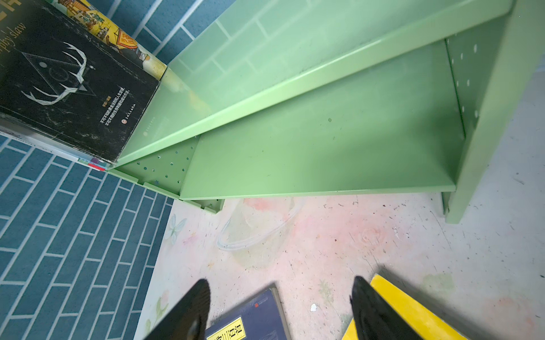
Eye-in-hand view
vertical error from the gripper's centerline to the bright yellow cartoon-man book at (413, 309), wrist view (inches; count down as positive) = +5.9
the navy book at (254, 320) left/right from fingers (inches; positive means right) = -1.5
end effector line-up move for the black book at (67, 82) (inches; use signs: + is right and down) = [-10.9, -3.1]
the bright yellow cartoon-man book at (413, 309) L-R distance from jaws (inches; use signs: + is right) = +6.6
fingertip plane to the black book at (67, 82) (inches) = 8.9
